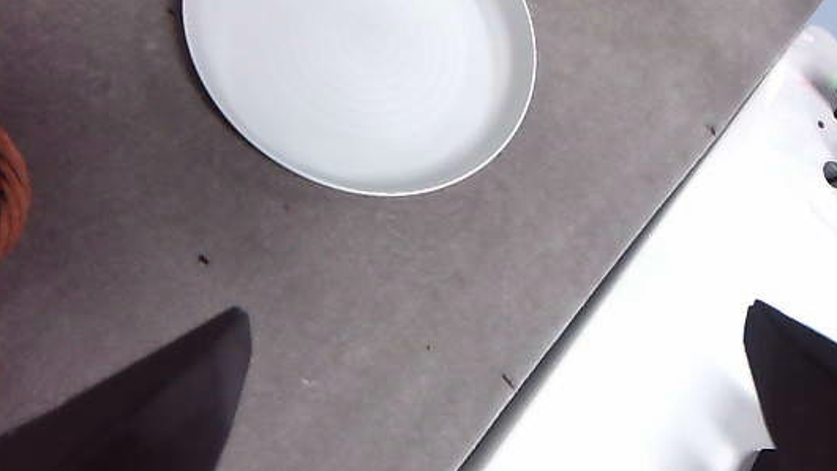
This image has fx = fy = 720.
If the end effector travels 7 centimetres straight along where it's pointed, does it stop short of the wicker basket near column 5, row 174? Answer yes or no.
yes
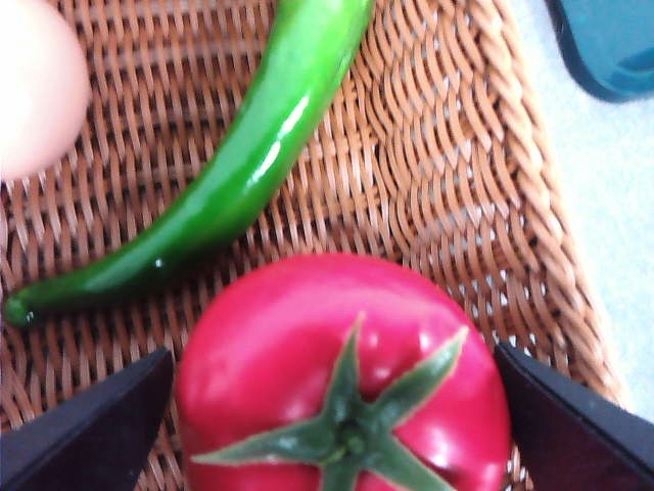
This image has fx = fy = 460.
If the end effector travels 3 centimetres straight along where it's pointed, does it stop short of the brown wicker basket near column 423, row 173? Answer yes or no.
yes
